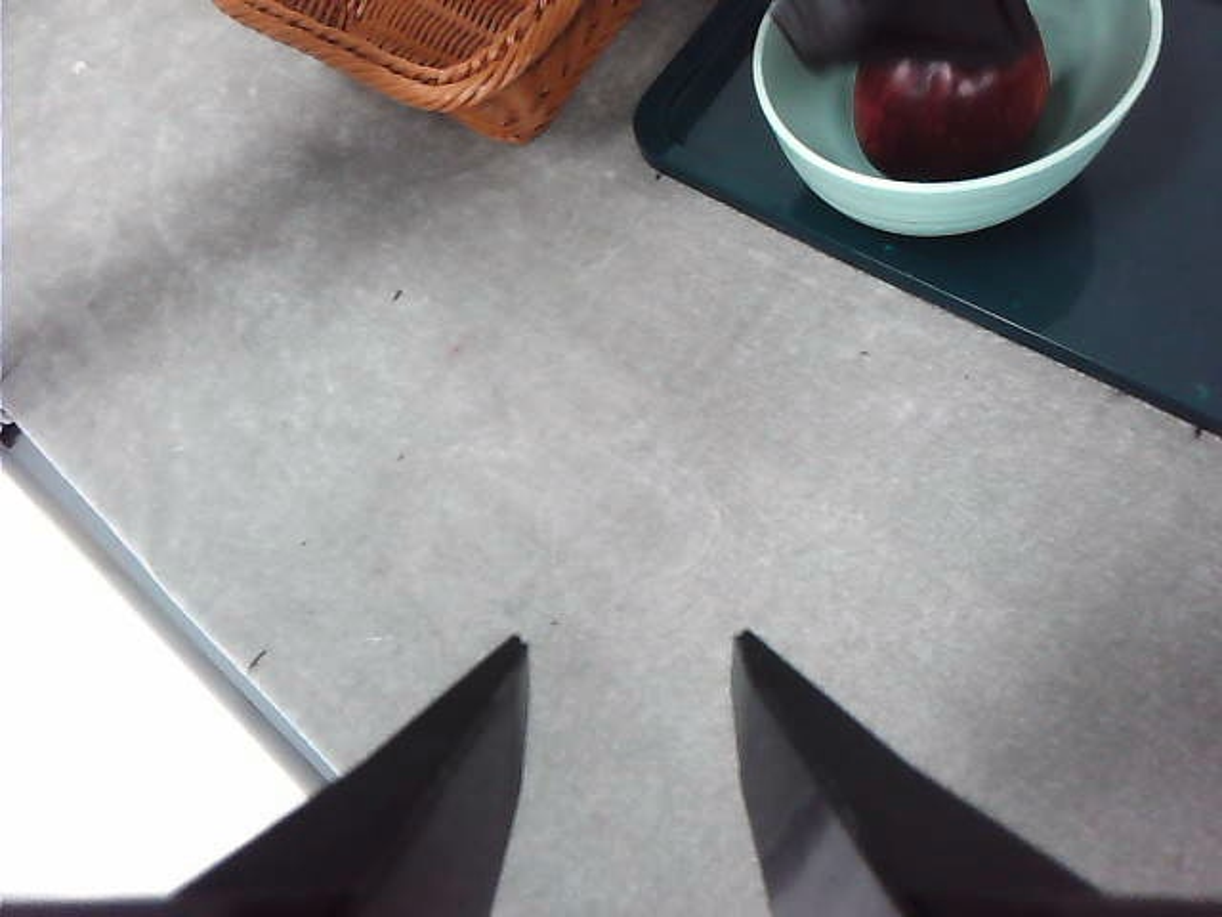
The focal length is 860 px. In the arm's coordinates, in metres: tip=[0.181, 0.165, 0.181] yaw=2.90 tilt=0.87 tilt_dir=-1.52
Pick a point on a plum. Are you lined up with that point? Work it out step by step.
Plum: pixel (949, 106)
Going straight down, the gripper lands at: (794, 777)
Offset right in the picture ≈ 0.071 m
Offset up in the picture ≈ 0.191 m
Picture right, in the arm's axes = (cos(yaw), sin(yaw)) = (cos(2.90), sin(2.90)) = (-0.971, 0.239)
Picture up, in the arm's axes = (-sin(yaw), cos(yaw)) = (-0.239, -0.971)
Move = offset right · picture right + offset up · picture up = 0.071 · (-0.971, 0.239) + 0.191 · (-0.239, -0.971) = (-0.115, -0.168) m
Goal = tip + move = (0.181, 0.165) + (-0.115, -0.168) = (0.066, -0.003) m
Distance to move = √((-0.115)² + (-0.168)²) = 0.204 m
Lined up (within 0.02 m)? 0.204 ≥ 0.02, so no
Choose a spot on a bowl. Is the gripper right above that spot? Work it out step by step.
Bowl: pixel (915, 190)
Going straight down, the gripper lands at: (794, 777)
Offset right in the picture ≈ 0.057 m
Offset up in the picture ≈ 0.160 m
Picture right, in the arm's axes = (cos(yaw), sin(yaw)) = (cos(2.90), sin(2.90)) = (-0.971, 0.239)
Picture up, in the arm's axes = (-sin(yaw), cos(yaw)) = (-0.239, -0.971)
Move = offset right · picture right + offset up · picture up = 0.057 · (-0.971, 0.239) + 0.160 · (-0.239, -0.971) = (-0.094, -0.142) m
Goal = tip + move = (0.181, 0.165) + (-0.094, -0.142) = (0.087, 0.023) m
Distance to move = √((-0.094)² + (-0.142)²) = 0.170 m
Lined up (within 0.02 m)? 0.170 ≥ 0.02, so no
